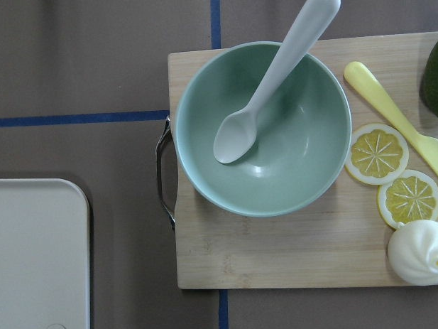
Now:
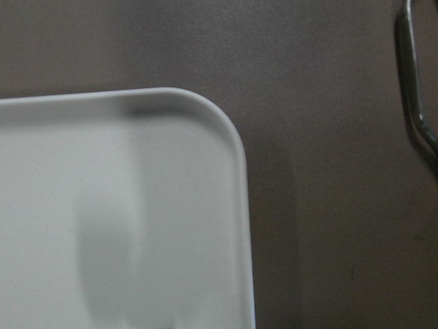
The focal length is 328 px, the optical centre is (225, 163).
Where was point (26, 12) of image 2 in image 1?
[6, 136]
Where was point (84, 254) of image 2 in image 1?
[25, 243]
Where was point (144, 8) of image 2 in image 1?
[55, 139]
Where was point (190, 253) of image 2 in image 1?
[68, 245]
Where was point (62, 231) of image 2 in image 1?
[17, 232]
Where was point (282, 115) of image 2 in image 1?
[109, 189]
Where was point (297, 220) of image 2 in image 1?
[113, 234]
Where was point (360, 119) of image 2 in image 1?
[141, 193]
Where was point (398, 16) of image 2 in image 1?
[159, 149]
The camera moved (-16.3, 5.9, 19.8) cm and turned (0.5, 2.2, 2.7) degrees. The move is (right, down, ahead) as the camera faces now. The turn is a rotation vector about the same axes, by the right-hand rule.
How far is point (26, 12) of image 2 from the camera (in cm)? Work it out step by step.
Same point in image 1: (6, 136)
Lens distortion: small
Without the rotation = (6, 136) rotated by (-0.5, -2.2, -2.7) degrees = (-14, 149)
Shift in y = 149 - 12 = 137 px
Pixels from centre = 149 - 163 = -14 px
Depth = (focal length * move down - pixels from centre * move ahead) / shift = (328 * 5.9 - (-14) * 19.8) / 137 = (1935.2 - (-277.2)) / 137 = 2212.4 / 137 = 16.1 cm
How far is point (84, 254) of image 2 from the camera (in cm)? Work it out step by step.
Same point in image 1: (25, 243)
Lens distortion: small
Without the rotation = (25, 243) rotated by (-0.5, -2.2, -2.7) degrees = (11, 258)
Shift in x = 11 - 84 = -73 px
Pixels from centre = 11 - 225 = -214 px
Depth = (focal length * move right - pixels from centre * move ahead) / shift = (328 * (-16.3) - (-214) * 19.8) / (-73) = (-5346.4 - (-4237.2)) / (-73) = -1109.2 / (-73) = 15.2 cm
